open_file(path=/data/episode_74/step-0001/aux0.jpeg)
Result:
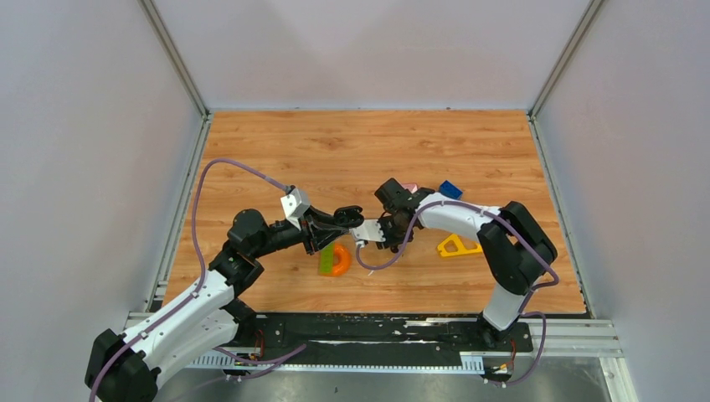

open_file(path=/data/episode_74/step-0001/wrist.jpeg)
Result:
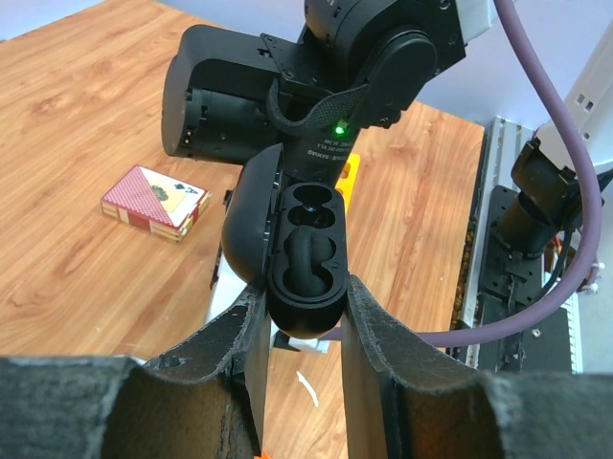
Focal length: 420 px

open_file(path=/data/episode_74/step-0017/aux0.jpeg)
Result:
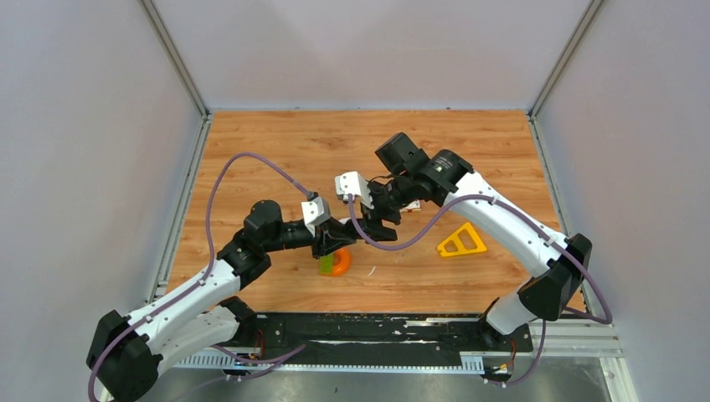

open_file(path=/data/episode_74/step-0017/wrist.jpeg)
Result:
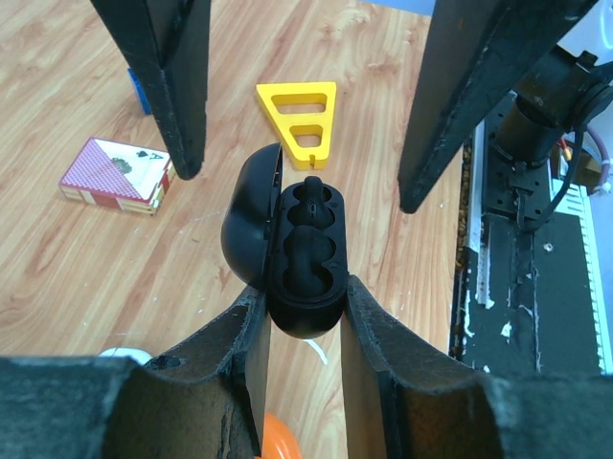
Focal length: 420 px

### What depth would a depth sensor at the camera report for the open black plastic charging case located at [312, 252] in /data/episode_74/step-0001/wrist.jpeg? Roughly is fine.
~124 millimetres

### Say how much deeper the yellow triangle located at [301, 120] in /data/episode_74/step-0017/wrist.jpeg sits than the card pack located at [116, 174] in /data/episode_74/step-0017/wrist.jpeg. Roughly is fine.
~67 millimetres

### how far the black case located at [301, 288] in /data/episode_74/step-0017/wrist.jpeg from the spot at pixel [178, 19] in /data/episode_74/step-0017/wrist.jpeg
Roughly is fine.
~77 millimetres

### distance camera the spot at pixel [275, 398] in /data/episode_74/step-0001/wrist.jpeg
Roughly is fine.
~345 millimetres

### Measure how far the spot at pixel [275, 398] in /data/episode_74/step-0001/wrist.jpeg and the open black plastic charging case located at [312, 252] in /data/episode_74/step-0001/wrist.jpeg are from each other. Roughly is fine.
~261 millimetres

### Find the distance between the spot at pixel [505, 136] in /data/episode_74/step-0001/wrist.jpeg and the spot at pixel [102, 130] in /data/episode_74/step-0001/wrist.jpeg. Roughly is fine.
~621 millimetres

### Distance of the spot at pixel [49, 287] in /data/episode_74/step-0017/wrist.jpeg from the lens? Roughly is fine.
~350 millimetres

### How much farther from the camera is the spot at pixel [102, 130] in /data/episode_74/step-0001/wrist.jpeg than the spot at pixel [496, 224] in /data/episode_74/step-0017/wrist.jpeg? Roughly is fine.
96 millimetres

